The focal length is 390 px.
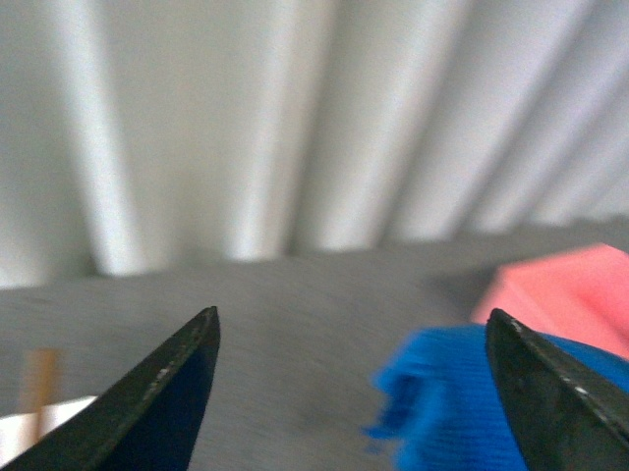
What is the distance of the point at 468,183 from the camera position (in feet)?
2.00

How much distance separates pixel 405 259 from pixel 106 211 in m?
0.44

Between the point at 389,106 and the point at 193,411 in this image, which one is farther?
the point at 389,106

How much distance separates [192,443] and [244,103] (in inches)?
14.96

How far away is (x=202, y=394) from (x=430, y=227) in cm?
62.9

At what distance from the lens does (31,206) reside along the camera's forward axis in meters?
0.42

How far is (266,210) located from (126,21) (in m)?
0.27

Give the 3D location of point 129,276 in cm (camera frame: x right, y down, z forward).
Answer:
(-23.7, 4.4, 50.1)

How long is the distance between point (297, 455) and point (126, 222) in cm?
31.6

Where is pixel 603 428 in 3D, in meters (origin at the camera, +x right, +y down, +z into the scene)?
(0.049, 0.031, 0.065)

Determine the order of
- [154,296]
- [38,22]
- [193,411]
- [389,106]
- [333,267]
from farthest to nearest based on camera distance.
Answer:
[333,267]
[154,296]
[389,106]
[38,22]
[193,411]

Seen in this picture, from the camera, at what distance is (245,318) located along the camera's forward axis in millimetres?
493

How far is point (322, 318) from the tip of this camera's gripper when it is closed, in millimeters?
425

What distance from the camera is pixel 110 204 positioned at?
1.407ft

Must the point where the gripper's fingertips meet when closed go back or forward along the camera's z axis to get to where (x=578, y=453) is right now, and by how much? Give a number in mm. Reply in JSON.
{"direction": "back", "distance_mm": 31}

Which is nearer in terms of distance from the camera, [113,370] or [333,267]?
[113,370]

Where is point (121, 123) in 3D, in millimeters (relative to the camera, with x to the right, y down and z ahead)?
(-182, -112, 367)

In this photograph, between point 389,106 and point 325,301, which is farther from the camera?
point 325,301

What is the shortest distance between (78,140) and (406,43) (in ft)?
1.12

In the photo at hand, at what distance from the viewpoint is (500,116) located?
1.718 feet

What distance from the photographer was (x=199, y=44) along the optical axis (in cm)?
36.4

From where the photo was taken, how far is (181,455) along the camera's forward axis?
8.0 cm

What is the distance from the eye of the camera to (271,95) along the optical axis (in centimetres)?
39.7

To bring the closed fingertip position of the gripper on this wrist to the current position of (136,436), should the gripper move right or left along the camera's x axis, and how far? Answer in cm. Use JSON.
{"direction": "left", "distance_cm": 3.8}

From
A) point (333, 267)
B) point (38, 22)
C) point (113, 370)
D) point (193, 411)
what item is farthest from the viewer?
point (333, 267)

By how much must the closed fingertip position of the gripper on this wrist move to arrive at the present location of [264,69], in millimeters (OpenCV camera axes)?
(-57, -191, 280)

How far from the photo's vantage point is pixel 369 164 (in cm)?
50.4
